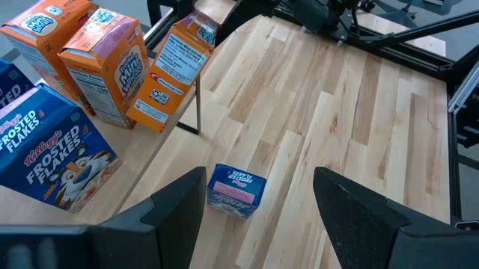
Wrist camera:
As a diptych made by cutting this image in two, which panel omits the part of the orange cereal box located at (39, 31), left or right?
(A) left (B) right
B
Would the orange cereal box located at (39, 31) be left of centre in a horizontally flipped copy of this image?
(A) yes (B) no
B
